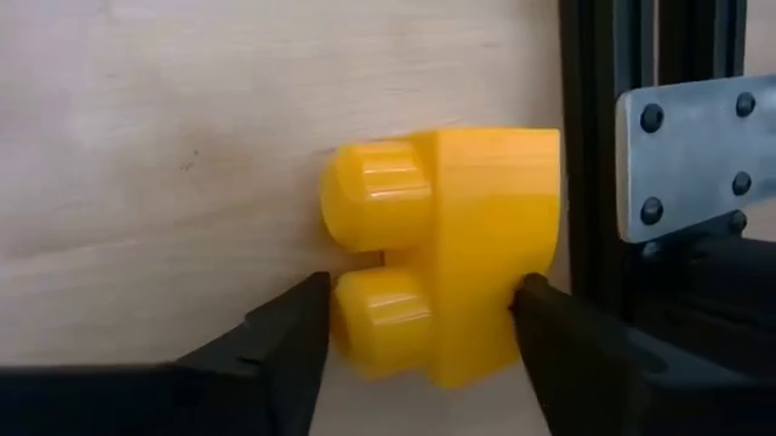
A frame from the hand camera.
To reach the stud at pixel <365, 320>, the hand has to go left.
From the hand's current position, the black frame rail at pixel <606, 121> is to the right.
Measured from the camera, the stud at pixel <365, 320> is 8.8 cm away.
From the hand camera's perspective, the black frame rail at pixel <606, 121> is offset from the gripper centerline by 4.2 cm up.
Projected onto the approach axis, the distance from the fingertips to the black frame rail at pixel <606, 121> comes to 2.2 cm.
